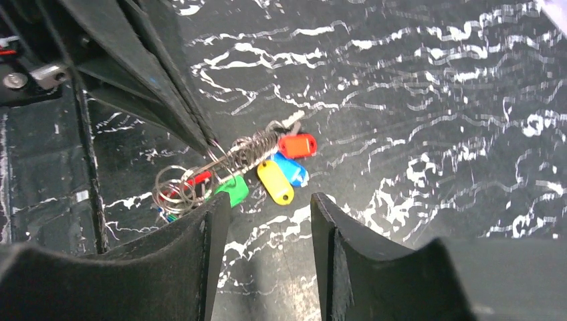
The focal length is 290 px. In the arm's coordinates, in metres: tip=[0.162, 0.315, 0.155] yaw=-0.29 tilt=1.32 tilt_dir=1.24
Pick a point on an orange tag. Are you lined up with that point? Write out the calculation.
Orange tag: pixel (298, 146)
Spot straight below the gripper: (254, 244)
Gap right in the image ≈ 0.042 m
Gap up in the image ≈ 0.097 m
Image right, in the arm's axes = (cos(yaw), sin(yaw)) = (cos(-0.29), sin(-0.29)) = (0.958, -0.286)
Image up, in the arm's axes = (-sin(yaw), cos(yaw)) = (0.286, 0.958)
Move = gap right · image right + gap up · image up = 0.042 · (0.958, -0.286) + 0.097 · (0.286, 0.958) = (0.068, 0.081) m
Goal = tip + move = (0.162, 0.315) + (0.068, 0.081) = (0.230, 0.396) m
Distance to move = √(0.068² + 0.081²) = 0.106 m
Lined up (within 0.02 m)? 0.106 ≥ 0.02, so no
